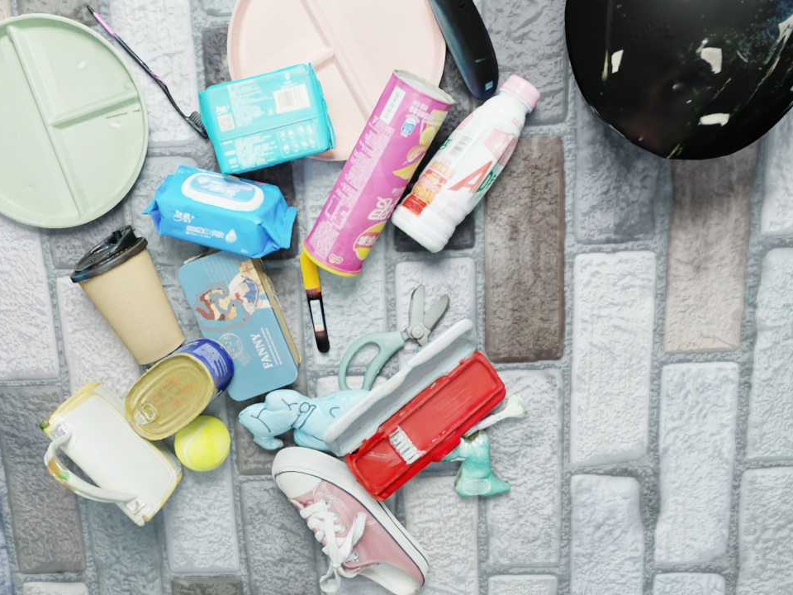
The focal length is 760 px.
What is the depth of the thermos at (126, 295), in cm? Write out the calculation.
Edge pixels: (96, 244), (179, 347)
Actual size across the line of sight ≈ 14.9 cm
Size in pixels = √((179 − 96)² + (347 − 244)²) = 132 px
Depth = focal length × actual size / size in pixels = 760 × 14.9 / 132 = 85.8 cm
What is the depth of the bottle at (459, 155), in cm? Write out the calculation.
Edge pixels: (528, 82), (410, 238)
Actual size across the line of sight ≈ 20.8 cm
Size in pixels = √((528 − 410)² + (238 − 82)²) = 196 px
Depth = focal length × actual size / size in pixels = 760 × 20.8 / 196 = 80.7 cm
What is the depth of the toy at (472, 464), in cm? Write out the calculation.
Edge pixels: (462, 437), (487, 496)
Actual size across the line of sight ≈ 7.5 cm
Size in pixels = √((487 − 462)² + (496 − 437)²) = 64 px
Depth = focal length × actual size / size in pixels = 760 × 7.5 / 64 = 89.1 cm
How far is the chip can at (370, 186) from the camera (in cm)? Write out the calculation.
Edge pixels: (428, 82), (327, 271)
Actual size across the line of sight ≈ 22.2 cm
Size in pixels = √((428 − 327)² + (271 − 82)²) = 214 px
Depth = focal length × actual size / size in pixels = 760 × 22.2 / 214 = 78.8 cm
